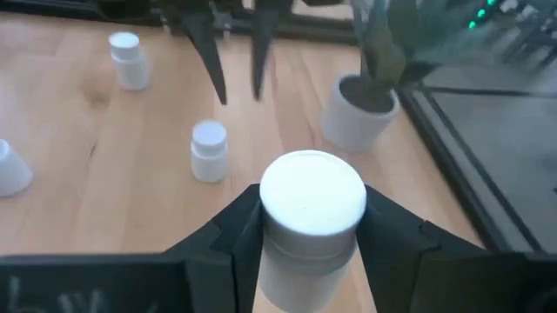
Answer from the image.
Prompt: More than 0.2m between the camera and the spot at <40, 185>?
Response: Yes.

